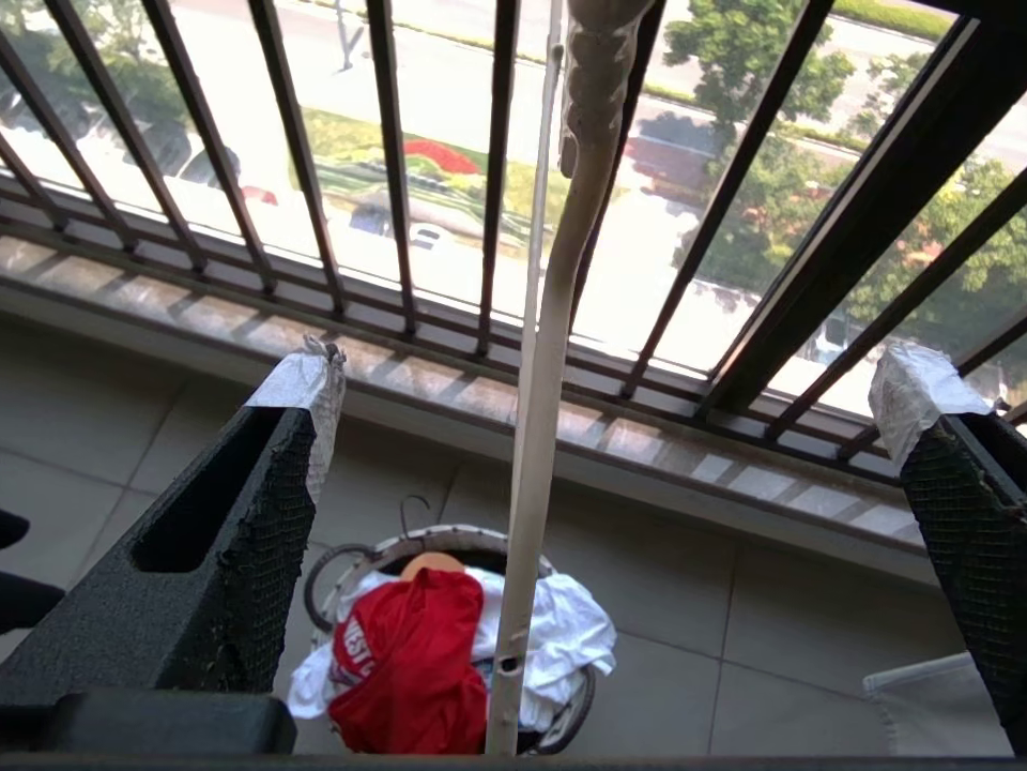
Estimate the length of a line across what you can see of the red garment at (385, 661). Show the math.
Physical size ≈ 17.1 cm
Edge pixels: (335, 661), (470, 661)
Apparent size = 470 − 335 = 135 px
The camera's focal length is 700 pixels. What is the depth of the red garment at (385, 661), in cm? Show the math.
Depth = focal length × physical size / apparent size = 700 × 17.1 / 135 = 88.7 cm
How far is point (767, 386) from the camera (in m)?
1.118
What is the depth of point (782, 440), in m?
1.134
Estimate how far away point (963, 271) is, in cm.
76.1
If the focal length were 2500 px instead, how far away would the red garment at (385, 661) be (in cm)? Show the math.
Depth = focal length × physical size / apparent size = 2500 × 17.1 / 135 = 316.7 cm
